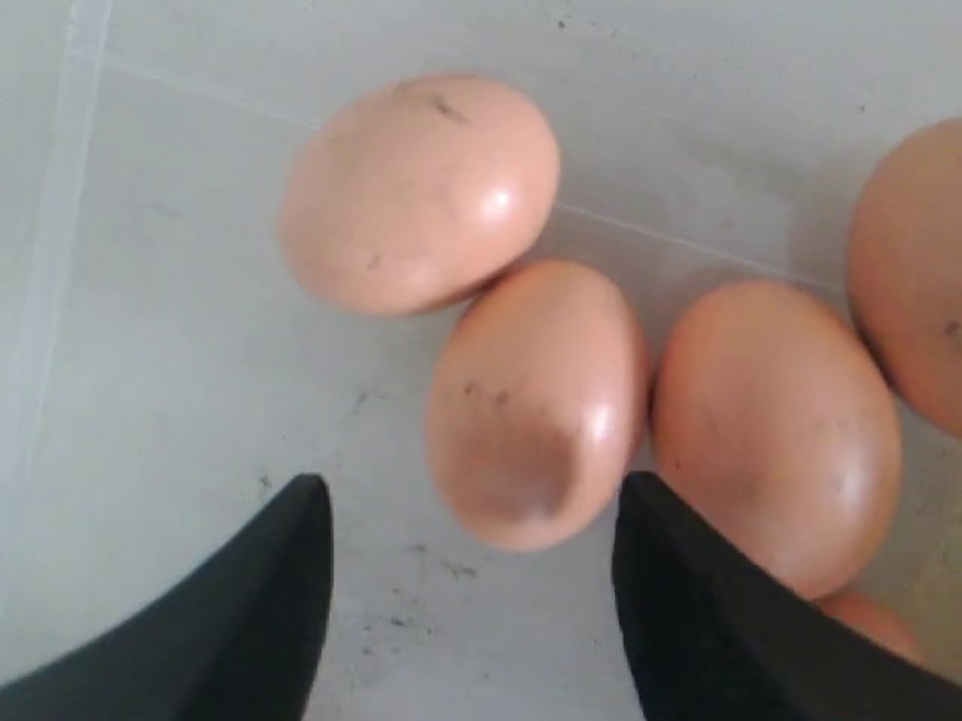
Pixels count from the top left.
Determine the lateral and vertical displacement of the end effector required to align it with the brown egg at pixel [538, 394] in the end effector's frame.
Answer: 1.2 cm to the right, then 1.4 cm up
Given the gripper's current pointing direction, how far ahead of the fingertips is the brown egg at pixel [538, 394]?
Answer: 2.0 cm
